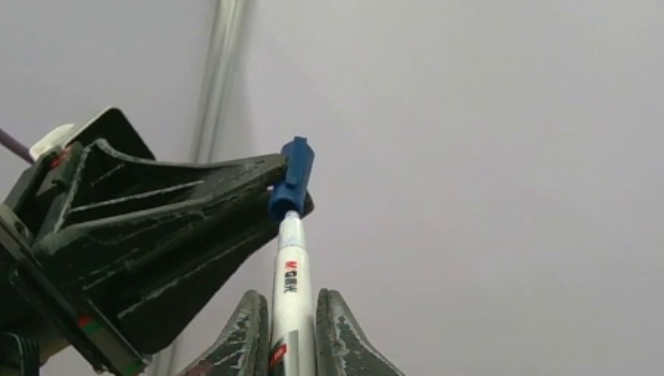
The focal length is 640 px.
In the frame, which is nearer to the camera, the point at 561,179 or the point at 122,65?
the point at 561,179

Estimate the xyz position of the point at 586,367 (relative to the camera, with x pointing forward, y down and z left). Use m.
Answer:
(0.705, 0.201, -0.284)

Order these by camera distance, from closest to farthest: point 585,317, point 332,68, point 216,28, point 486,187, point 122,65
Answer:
1. point 585,317
2. point 486,187
3. point 122,65
4. point 332,68
5. point 216,28

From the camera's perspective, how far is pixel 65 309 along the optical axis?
0.215 meters

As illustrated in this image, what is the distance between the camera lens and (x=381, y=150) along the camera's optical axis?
0.870 m

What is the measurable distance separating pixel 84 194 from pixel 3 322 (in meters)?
0.057

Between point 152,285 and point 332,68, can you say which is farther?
point 332,68

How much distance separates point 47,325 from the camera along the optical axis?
0.236m

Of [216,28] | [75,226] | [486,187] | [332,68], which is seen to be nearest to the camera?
[75,226]

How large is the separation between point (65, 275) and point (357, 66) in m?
0.739

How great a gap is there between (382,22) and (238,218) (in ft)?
2.412

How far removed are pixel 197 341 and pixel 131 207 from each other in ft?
2.562

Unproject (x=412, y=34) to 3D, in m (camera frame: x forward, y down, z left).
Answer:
(0.880, -0.209, -0.108)

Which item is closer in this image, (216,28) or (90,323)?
(90,323)

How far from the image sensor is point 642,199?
2.335 ft

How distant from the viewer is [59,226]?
0.700 ft

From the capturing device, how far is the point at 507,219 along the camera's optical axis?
2.545 feet

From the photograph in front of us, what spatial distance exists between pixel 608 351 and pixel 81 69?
70.8cm

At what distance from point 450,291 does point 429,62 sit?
0.305 meters

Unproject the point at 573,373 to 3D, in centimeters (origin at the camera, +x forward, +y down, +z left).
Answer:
(71.0, 20.9, -27.1)

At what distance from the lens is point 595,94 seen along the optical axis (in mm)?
755

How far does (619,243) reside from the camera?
2.340 ft

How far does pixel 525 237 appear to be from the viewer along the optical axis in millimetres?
763
